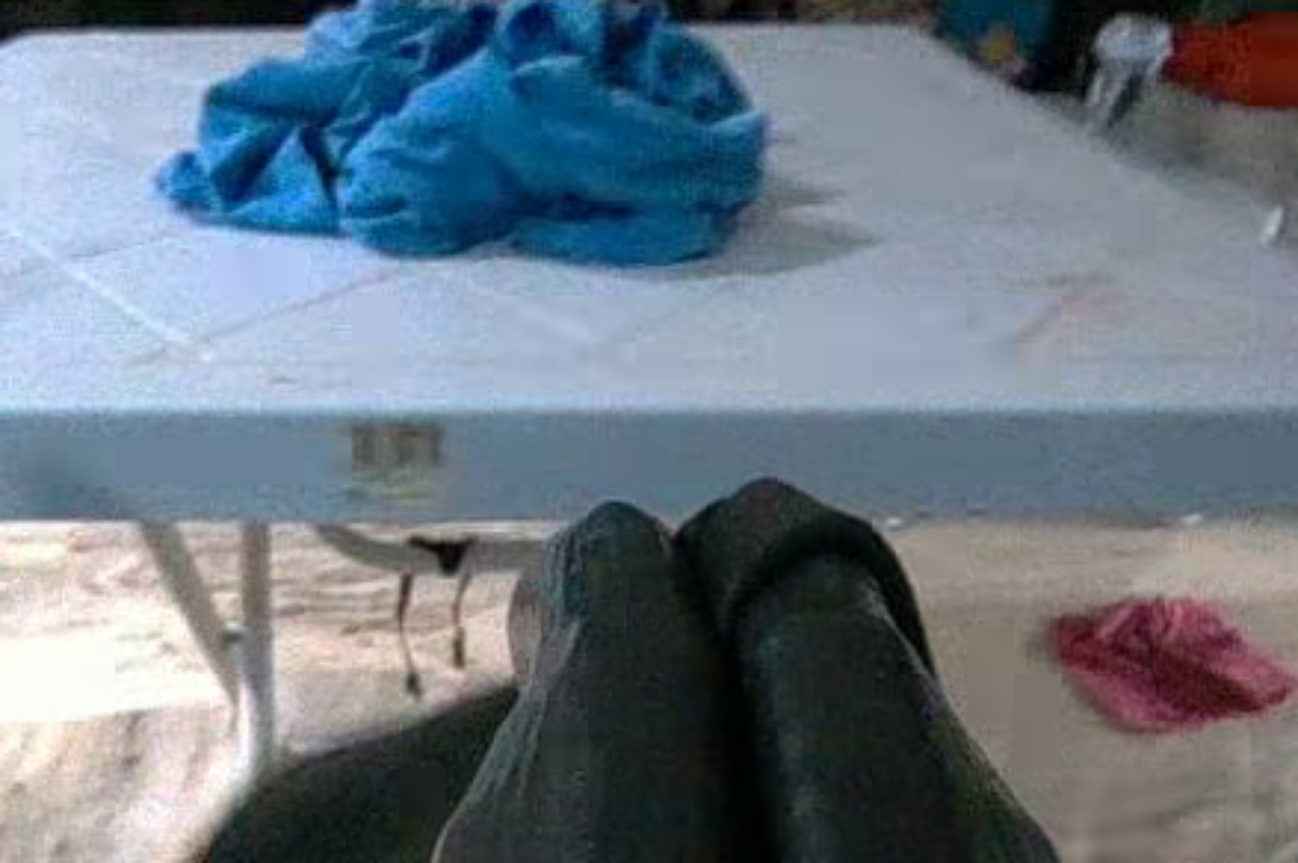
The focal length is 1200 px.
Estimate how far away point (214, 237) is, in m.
0.496
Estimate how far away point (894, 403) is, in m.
0.380
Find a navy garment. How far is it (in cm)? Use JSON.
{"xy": [560, 125], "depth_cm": 46.7}
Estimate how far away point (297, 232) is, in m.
0.504
